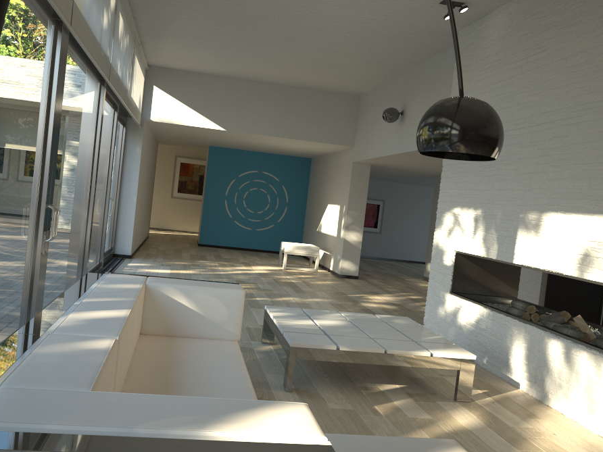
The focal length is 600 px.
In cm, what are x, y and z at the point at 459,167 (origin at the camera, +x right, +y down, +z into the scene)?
(149, -56, 571)

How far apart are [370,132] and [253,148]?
393cm

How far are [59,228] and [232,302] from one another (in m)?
1.83

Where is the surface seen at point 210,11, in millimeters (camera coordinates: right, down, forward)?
(-952, -2242, 6236)

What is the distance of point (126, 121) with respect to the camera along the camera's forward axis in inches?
364

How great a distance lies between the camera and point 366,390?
12.8 feet

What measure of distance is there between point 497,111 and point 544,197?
3.64ft

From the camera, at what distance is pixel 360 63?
25.5ft

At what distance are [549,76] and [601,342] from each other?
1902 mm

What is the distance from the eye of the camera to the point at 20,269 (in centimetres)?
338

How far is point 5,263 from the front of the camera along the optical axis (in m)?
3.08

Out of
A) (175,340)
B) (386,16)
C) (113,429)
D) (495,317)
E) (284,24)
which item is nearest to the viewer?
(113,429)

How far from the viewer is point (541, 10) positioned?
15.1 feet

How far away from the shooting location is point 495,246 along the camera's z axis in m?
4.91

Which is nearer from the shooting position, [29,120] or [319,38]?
[29,120]

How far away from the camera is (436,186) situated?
37.1 ft

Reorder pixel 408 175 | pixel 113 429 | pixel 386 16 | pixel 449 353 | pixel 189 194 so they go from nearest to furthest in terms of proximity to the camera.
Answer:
pixel 113 429
pixel 449 353
pixel 386 16
pixel 408 175
pixel 189 194

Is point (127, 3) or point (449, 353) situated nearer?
point (449, 353)

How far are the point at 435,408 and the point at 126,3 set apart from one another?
4.86 meters

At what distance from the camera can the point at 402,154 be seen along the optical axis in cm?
792

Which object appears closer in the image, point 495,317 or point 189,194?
point 495,317

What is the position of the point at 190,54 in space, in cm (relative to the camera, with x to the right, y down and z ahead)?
(-153, -238, 826)

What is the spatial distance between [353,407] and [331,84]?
21.6 ft
